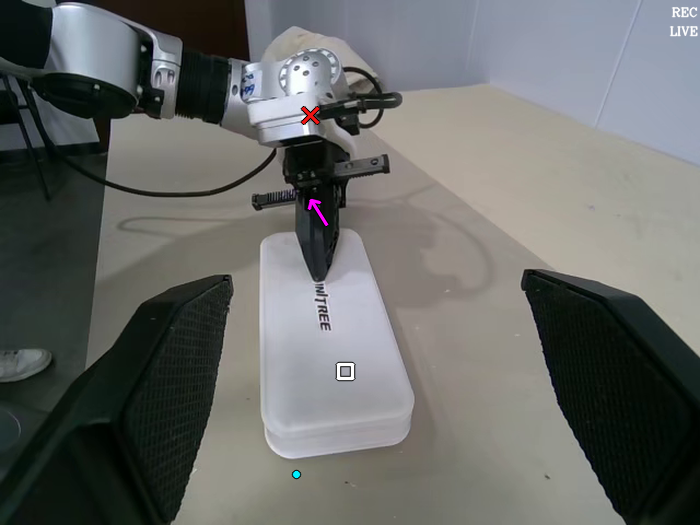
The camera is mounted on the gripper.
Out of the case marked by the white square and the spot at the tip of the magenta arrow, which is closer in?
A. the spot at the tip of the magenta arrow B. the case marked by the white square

B

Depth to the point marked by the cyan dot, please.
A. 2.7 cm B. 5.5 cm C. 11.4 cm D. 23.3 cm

D

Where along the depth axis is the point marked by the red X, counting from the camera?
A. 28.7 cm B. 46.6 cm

A

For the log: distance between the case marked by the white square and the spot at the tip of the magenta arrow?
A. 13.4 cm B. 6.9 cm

A

